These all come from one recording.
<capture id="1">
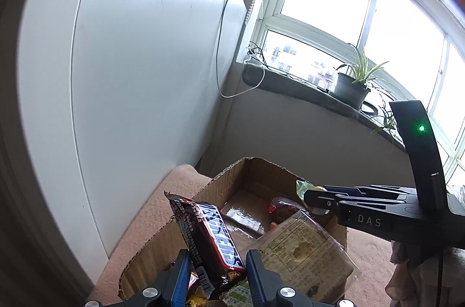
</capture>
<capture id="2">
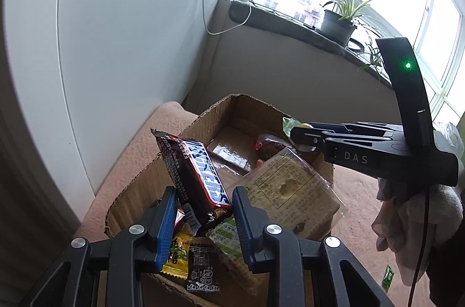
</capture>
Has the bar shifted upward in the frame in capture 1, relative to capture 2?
no
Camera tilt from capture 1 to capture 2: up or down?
down
